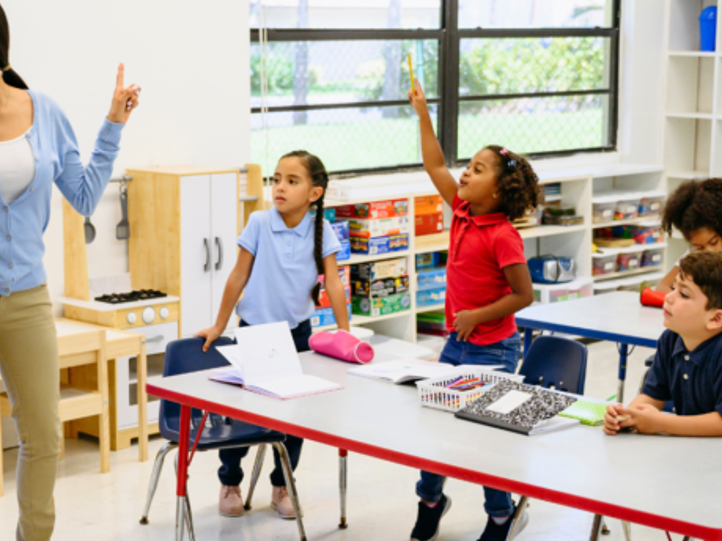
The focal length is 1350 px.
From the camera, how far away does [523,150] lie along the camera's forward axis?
8.05 metres

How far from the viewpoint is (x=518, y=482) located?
3.00m

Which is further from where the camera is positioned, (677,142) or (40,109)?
(677,142)

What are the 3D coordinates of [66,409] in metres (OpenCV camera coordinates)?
(-1.15, 0.55, 5.27)

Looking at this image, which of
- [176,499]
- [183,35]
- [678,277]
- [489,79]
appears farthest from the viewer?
[489,79]

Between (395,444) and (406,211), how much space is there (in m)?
3.52

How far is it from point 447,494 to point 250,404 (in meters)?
1.37

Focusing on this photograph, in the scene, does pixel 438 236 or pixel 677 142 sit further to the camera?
pixel 677 142

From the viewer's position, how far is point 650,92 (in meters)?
8.55

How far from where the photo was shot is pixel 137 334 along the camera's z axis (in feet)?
18.1

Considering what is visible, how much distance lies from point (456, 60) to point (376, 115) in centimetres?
62

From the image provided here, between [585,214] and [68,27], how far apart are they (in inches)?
131

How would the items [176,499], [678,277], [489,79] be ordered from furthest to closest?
1. [489,79]
2. [176,499]
3. [678,277]

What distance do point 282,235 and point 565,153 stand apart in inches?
160

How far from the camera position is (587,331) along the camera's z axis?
4828 millimetres

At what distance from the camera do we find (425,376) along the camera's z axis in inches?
156

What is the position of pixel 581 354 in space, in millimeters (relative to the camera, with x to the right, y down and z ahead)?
(667, 255, 4084)

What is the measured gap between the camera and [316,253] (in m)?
4.61

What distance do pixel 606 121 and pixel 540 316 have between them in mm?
3742

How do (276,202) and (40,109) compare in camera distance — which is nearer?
(40,109)

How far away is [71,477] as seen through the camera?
5.28 m

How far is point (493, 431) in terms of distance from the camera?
3.46m

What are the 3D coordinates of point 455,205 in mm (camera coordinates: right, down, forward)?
(309, -213, 4426)
